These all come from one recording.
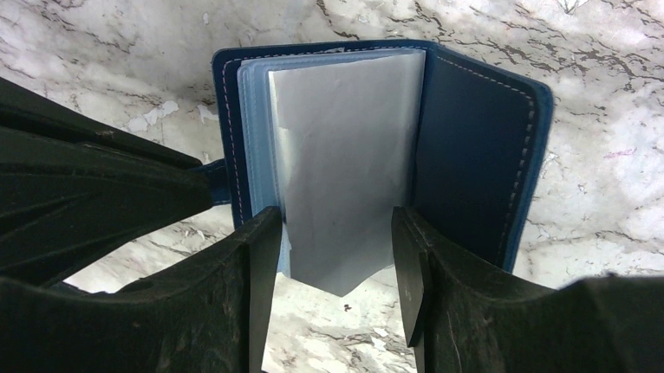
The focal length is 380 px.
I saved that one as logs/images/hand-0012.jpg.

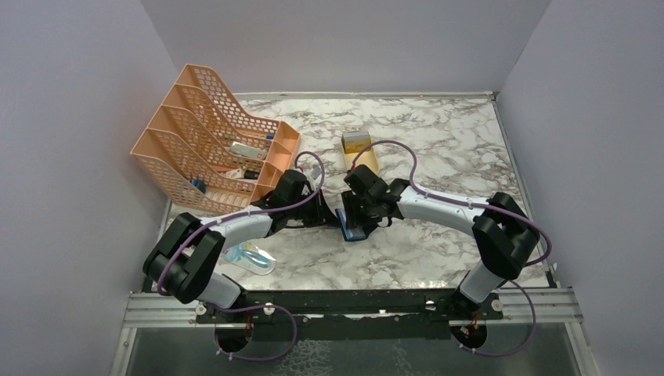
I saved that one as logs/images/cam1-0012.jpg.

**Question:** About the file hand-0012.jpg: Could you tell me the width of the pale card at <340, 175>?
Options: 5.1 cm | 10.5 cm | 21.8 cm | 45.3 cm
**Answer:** 5.1 cm

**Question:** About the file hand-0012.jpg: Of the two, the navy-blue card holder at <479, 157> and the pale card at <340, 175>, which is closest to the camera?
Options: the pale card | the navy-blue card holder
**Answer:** the navy-blue card holder

